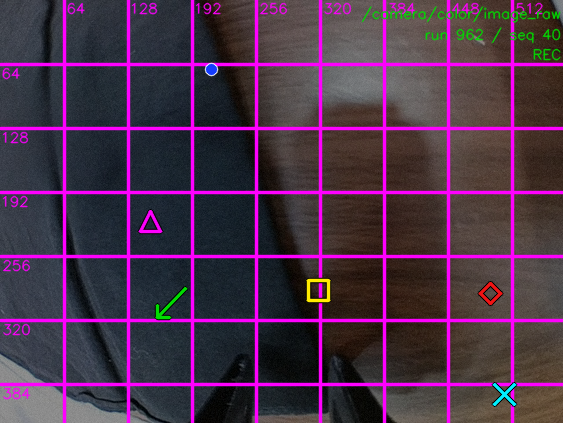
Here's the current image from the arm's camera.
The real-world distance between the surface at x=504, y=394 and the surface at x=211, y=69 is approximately 6.3 in.
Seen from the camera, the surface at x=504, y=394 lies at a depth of 3.2 in.
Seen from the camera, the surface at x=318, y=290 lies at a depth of 3.5 in.
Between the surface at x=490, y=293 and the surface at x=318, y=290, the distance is 2.2 in.
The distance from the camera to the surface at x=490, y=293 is 3.0 in.
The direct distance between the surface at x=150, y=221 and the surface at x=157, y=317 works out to 1.6 in.
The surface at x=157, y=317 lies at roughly 4.2 in from the camera.
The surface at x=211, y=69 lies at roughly 3.2 in from the camera.
